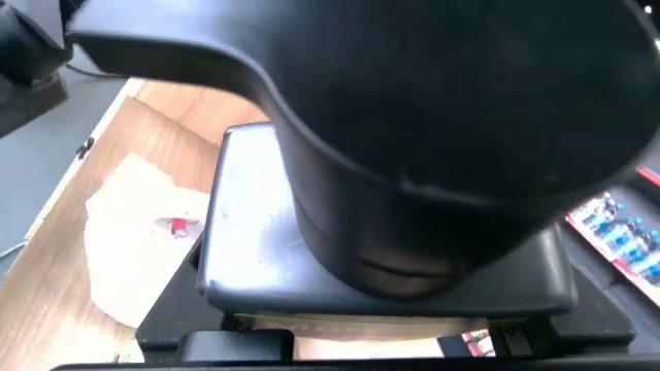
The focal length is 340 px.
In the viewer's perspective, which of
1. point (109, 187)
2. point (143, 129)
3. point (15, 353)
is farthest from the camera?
point (143, 129)

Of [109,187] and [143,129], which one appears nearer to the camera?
[109,187]

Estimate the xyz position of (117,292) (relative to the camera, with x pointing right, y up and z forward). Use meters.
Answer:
(-0.293, -0.150, 0.463)

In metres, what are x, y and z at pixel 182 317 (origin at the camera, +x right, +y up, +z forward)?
(-0.032, -0.029, 0.073)

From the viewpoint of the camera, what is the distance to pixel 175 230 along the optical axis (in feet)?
2.08

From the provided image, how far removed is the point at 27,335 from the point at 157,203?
26.3 centimetres

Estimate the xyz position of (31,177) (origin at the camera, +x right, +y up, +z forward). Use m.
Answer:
(-1.081, 0.022, 1.212)

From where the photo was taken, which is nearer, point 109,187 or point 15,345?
point 15,345

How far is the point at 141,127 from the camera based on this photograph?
0.76 meters

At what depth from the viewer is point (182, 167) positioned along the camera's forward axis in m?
0.78

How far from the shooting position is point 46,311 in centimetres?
41.6

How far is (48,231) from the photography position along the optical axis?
1.559ft

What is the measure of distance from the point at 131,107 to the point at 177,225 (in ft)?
1.11

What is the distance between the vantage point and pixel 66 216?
1.662 ft

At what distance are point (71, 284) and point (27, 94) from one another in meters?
0.26

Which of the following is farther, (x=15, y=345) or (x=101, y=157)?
(x=101, y=157)

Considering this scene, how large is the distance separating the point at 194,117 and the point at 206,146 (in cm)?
8.2

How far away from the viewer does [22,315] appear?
1.297ft

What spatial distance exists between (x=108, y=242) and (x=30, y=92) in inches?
8.65

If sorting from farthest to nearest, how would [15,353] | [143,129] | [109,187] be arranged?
[143,129] > [109,187] > [15,353]

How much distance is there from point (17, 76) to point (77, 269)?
0.26 m

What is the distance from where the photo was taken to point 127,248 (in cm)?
46.3

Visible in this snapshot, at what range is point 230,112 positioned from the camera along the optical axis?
0.90m
